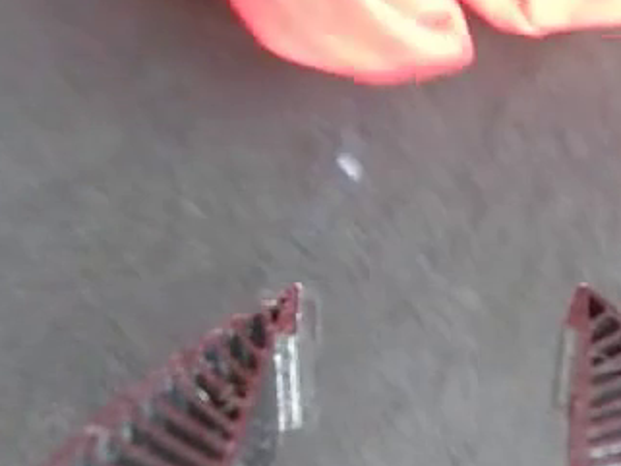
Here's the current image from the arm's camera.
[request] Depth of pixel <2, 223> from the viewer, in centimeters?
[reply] 18.3 cm
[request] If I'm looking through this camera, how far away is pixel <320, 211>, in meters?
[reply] 0.182 m
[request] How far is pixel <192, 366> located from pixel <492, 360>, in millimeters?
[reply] 102 mm
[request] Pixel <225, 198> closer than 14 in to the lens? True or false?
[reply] True
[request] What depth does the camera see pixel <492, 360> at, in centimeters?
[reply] 19.4 cm
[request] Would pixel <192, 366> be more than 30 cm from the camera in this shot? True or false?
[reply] False
